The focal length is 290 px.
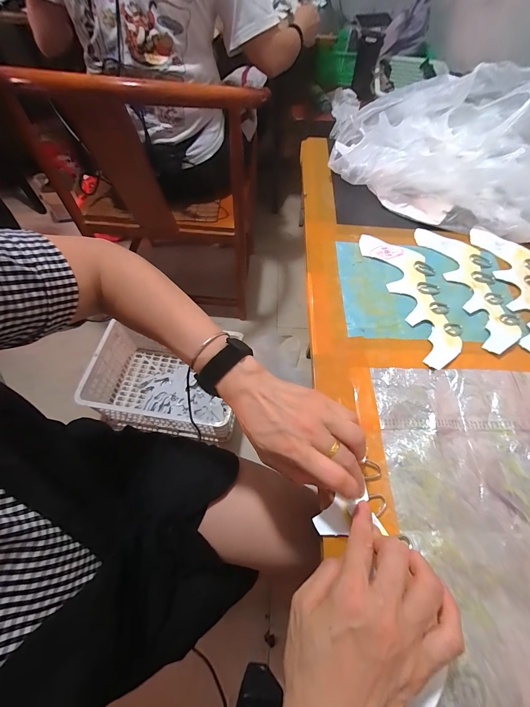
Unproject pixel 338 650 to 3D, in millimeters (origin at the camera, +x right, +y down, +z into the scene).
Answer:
(47, 188, 189)

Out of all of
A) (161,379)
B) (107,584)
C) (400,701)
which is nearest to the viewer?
(400,701)

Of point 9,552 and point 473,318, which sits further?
point 473,318

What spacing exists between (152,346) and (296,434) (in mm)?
936

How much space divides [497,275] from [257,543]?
499 millimetres

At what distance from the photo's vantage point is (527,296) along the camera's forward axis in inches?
16.03

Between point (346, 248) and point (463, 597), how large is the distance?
16.34 inches

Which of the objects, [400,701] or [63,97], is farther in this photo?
[63,97]

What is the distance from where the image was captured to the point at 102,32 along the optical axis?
1.951 ft

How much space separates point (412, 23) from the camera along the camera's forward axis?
1.10 m

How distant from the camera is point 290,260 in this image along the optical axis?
1365mm

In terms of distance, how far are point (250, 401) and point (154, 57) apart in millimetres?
802

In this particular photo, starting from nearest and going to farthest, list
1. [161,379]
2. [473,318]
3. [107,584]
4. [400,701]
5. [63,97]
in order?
[400,701] < [107,584] < [473,318] < [63,97] < [161,379]

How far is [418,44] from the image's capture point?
115.9 cm

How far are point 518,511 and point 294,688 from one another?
24.6 cm

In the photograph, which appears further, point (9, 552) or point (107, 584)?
point (107, 584)

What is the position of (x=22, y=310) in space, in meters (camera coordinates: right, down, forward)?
(-0.194, -0.035, 0.231)

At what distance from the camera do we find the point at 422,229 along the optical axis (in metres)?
0.47

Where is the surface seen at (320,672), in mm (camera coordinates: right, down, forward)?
(34, 200, 187)

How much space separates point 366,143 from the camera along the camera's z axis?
0.48 m

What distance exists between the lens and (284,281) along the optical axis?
1322 mm

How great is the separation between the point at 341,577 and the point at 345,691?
0.06 meters

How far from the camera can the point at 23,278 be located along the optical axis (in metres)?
0.23
